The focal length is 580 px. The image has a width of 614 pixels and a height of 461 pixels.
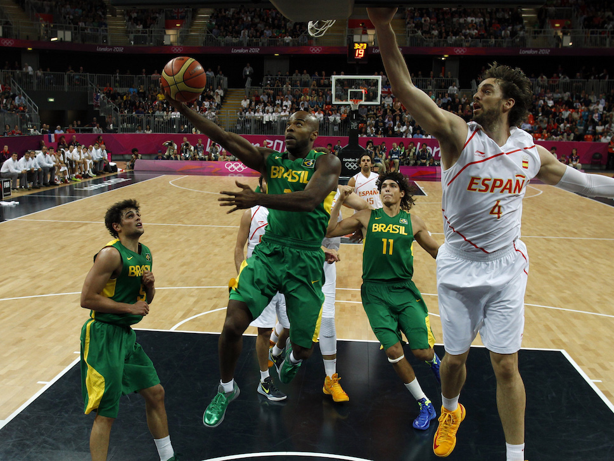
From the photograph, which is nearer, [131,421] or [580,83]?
[131,421]

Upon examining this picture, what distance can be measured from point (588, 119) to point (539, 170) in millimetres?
28719

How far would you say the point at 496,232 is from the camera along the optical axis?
3.47 m

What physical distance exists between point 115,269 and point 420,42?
103 ft

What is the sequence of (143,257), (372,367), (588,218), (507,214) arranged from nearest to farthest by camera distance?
(507,214), (143,257), (372,367), (588,218)

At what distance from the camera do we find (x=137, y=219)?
4.40 m

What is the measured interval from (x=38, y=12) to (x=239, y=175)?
18.1 m

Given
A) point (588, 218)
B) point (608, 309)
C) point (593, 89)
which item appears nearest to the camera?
point (608, 309)

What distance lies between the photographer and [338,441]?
467 centimetres

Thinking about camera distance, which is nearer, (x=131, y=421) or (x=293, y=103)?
(x=131, y=421)

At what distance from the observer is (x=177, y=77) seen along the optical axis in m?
4.09

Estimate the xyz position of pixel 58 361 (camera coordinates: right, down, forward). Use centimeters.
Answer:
(-265, 139, 621)

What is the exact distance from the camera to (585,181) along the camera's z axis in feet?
11.9

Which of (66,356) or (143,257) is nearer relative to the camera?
(143,257)

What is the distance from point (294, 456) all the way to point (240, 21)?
34705 mm

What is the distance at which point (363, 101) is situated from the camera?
908 inches

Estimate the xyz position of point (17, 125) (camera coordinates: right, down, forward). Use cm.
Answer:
(-1257, -457, 2526)

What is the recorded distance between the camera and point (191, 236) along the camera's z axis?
513 inches

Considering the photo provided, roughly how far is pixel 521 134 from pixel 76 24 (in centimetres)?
3678

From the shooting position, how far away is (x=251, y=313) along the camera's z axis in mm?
3975

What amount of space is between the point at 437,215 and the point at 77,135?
18.7 metres

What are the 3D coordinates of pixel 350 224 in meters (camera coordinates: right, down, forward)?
(0.44, -0.06, 5.88)

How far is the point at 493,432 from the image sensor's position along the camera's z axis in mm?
4831
